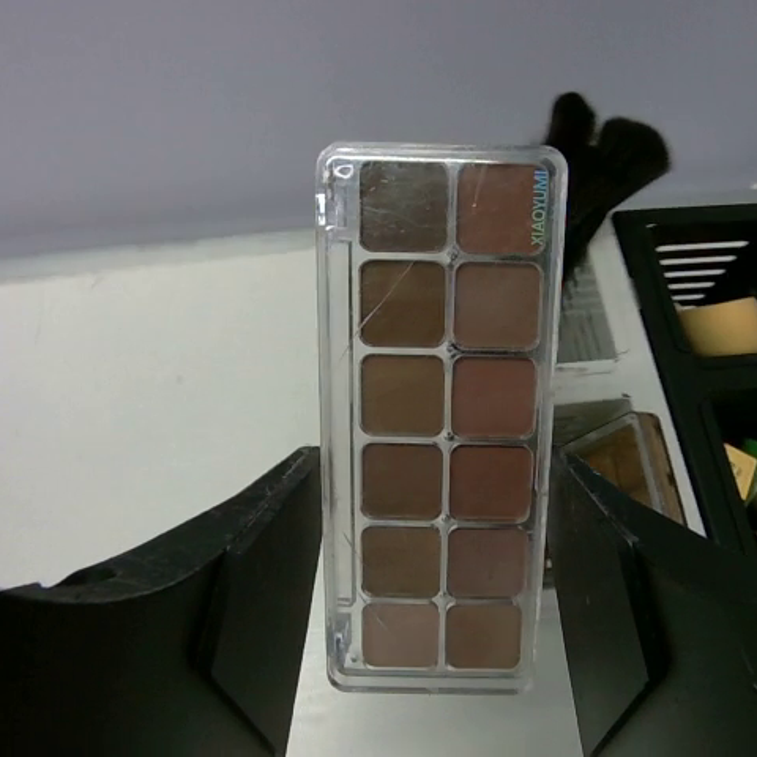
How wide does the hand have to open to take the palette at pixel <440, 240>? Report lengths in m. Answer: about 0.047 m
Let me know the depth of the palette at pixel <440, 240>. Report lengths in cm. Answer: about 11.8 cm
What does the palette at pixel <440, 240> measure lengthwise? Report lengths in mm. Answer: about 116 mm
